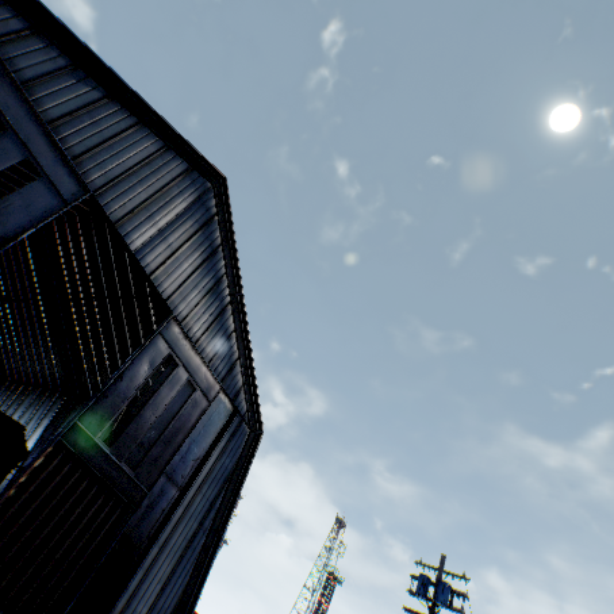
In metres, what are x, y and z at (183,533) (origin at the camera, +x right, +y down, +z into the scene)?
(-5.50, 9.74, 18.68)

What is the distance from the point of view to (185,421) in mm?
18582

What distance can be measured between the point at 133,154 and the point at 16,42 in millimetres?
4779

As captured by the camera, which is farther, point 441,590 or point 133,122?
point 441,590

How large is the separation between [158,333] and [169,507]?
23.9ft

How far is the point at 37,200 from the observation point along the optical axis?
13383 mm

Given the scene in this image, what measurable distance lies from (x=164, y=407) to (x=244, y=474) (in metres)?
6.41

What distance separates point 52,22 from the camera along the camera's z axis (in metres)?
13.8

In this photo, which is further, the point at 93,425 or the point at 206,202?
the point at 206,202

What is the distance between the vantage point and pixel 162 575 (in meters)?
17.8

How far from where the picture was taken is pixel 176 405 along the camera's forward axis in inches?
722

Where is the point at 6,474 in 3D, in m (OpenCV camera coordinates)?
(-12.36, 6.77, 17.27)

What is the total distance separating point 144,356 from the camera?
55.0 ft

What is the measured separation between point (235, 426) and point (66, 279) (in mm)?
17392

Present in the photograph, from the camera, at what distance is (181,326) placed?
1829cm

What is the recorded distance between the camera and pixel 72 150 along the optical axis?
14.5 meters

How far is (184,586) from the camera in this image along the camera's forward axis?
18760mm

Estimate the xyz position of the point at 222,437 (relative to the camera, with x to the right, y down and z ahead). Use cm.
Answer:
(-418, 616, 2046)

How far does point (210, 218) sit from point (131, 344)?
11781 millimetres

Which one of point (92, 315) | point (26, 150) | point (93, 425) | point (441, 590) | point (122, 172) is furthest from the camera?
point (92, 315)

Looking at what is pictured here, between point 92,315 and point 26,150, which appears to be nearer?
point 26,150

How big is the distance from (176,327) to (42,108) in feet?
30.0

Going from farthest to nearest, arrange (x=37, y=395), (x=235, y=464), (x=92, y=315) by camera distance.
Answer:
(x=37, y=395), (x=92, y=315), (x=235, y=464)
